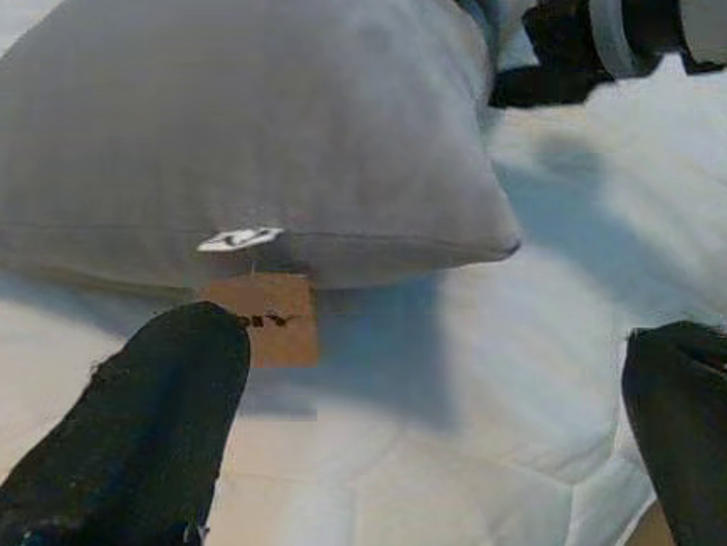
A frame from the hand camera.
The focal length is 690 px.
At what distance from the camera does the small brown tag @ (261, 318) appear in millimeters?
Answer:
274
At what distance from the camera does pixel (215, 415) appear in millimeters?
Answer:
90
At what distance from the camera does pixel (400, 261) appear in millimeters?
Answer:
239
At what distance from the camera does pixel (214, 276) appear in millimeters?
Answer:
266
